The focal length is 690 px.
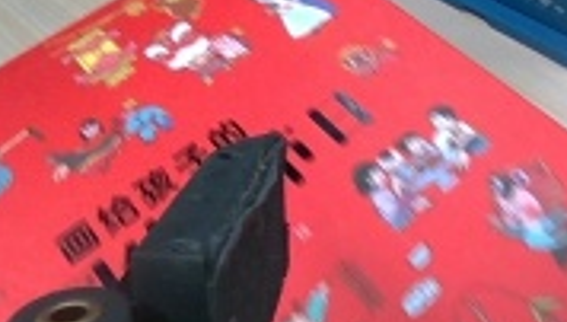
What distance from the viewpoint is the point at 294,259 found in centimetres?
16.6

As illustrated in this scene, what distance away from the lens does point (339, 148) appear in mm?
181

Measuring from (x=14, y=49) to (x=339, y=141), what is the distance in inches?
6.29

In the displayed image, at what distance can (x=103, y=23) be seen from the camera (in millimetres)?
227

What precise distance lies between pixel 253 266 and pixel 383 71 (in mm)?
122

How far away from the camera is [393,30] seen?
7.94 inches

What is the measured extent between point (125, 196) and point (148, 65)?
45 mm

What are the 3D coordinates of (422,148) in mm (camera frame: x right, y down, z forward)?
(36, -3, 176)

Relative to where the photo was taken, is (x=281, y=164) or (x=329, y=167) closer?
(x=281, y=164)

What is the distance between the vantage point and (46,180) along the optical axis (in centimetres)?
19.5

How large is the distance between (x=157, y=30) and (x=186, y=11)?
0.036ft

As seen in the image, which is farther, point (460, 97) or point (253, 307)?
point (460, 97)

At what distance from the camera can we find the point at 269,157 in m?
0.092

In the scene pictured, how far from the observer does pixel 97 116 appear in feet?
0.672

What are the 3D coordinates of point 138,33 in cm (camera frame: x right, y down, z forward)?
(-4.3, -3.9, 22.1)

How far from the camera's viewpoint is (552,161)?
165 mm

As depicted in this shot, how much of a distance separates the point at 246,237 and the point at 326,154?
0.339 feet

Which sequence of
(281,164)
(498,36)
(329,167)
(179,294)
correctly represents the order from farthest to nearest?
(498,36) → (329,167) → (281,164) → (179,294)

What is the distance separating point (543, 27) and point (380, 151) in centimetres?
10.0

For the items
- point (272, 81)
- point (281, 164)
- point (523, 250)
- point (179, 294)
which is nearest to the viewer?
point (179, 294)

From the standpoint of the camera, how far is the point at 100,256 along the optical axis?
0.178 metres

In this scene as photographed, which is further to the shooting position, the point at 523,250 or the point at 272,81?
the point at 272,81

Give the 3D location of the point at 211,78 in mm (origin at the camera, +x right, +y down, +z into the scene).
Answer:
(-20, -24, 204)
